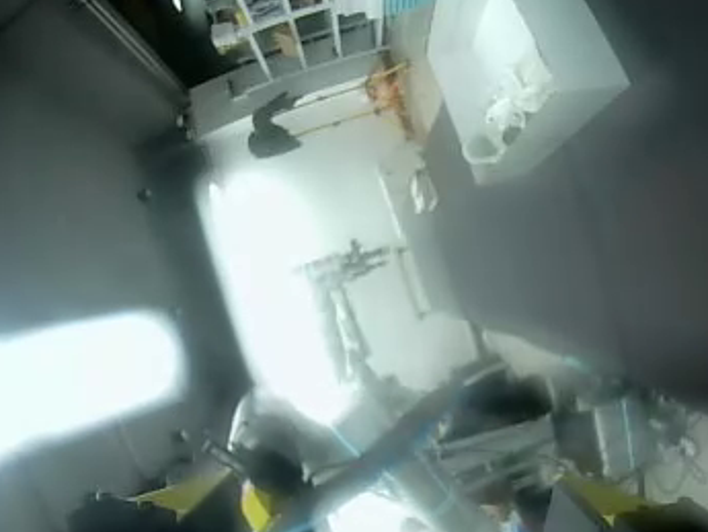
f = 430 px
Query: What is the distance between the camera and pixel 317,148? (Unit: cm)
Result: Approximately 493.5cm.
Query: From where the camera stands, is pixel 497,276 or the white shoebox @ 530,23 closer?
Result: The white shoebox @ 530,23 sits closer.
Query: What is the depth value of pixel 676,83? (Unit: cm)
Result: I'd say 30.5cm.
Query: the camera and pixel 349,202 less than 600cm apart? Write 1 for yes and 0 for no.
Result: 1
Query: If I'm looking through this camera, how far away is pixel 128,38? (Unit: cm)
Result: About 352.7cm.
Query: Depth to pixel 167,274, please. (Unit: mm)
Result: I'd say 4666mm.
